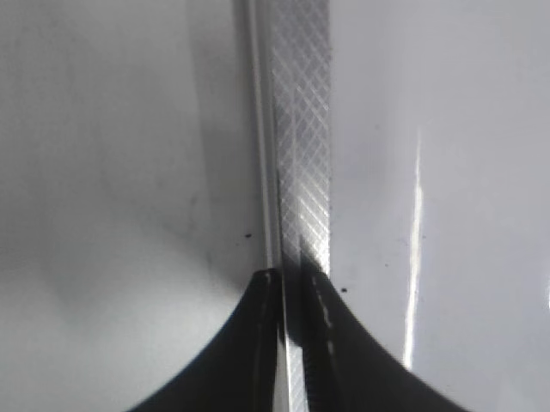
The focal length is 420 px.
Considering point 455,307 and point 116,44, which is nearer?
point 116,44

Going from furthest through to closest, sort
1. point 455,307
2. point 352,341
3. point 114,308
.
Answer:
point 455,307 > point 114,308 > point 352,341

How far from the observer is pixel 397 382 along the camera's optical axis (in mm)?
69

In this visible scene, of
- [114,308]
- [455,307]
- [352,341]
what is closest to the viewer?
[352,341]

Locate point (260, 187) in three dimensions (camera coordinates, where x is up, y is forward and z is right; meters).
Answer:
(0.001, 0.111, -0.004)

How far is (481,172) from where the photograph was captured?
13.0cm

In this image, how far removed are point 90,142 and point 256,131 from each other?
39mm

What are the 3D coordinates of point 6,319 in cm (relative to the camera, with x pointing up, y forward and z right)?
(-3.1, 10.3, -6.5)

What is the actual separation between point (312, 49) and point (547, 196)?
0.323 ft

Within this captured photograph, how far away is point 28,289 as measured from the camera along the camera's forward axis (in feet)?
0.34

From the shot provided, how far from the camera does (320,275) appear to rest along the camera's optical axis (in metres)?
0.12

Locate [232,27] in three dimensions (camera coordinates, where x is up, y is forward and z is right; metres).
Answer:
(0.038, 0.097, -0.010)

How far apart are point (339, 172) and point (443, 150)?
33mm

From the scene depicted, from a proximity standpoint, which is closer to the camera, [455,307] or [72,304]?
[72,304]

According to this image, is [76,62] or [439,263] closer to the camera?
[76,62]

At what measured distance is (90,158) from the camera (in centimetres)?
9.7

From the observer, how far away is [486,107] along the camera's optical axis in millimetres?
123

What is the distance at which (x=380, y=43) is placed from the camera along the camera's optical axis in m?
0.11

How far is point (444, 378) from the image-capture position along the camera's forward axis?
0.16 m

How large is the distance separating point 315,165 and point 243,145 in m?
0.02

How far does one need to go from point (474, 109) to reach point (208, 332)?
9.9 centimetres

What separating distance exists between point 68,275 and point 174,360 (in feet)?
0.13

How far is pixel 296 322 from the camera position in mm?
118
